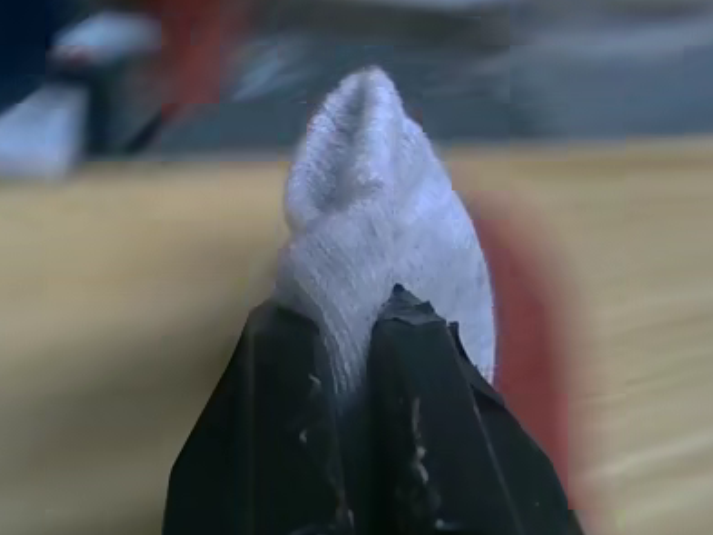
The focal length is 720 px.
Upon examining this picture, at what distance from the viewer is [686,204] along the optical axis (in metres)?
0.25

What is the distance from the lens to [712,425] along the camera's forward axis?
21.4cm

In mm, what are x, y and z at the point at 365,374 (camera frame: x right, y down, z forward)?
(1, 11, 74)

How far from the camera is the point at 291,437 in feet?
0.20

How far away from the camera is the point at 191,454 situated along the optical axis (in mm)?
64

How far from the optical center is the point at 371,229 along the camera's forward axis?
0.278 feet

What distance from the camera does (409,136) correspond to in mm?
103

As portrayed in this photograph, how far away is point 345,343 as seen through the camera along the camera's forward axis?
7.5cm

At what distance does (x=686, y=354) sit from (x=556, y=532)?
17.8 cm

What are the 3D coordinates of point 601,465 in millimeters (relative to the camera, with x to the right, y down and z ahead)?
(61, 50, 191)

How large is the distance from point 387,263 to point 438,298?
15 mm

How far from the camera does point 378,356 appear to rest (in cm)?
7.3

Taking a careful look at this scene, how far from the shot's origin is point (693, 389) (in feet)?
0.71

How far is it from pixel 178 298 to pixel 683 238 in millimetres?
170

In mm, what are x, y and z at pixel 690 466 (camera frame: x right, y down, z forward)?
(89, 54, 203)
